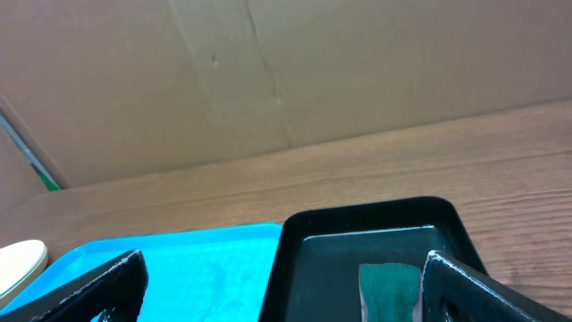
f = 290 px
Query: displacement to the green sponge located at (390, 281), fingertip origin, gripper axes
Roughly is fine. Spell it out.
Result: Four inches right, five inches down and four inches forward
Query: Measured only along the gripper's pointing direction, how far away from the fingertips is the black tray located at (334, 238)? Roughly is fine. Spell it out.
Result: Eight inches
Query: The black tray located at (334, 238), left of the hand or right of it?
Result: Right
